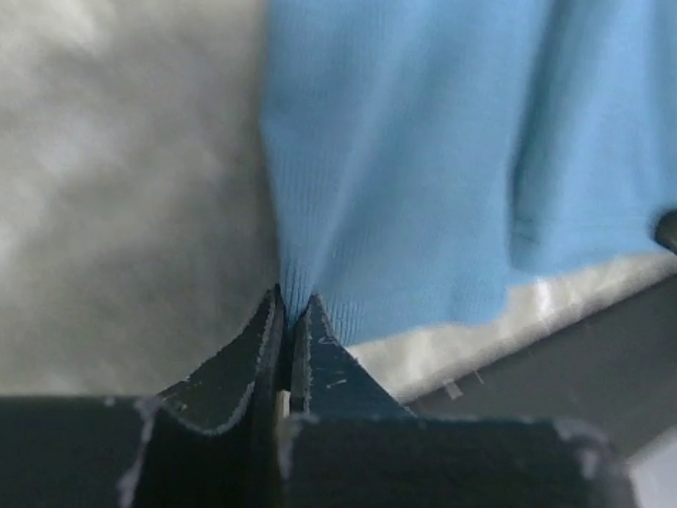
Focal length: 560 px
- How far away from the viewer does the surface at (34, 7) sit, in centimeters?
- The camera is 11 cm from the surface at (34, 7).
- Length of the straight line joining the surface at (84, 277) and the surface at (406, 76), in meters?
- 0.10 m or so.
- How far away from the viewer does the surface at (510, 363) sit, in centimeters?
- Close to 24 cm.
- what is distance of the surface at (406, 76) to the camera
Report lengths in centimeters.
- 16 cm or so.
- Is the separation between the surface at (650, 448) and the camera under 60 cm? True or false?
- True.
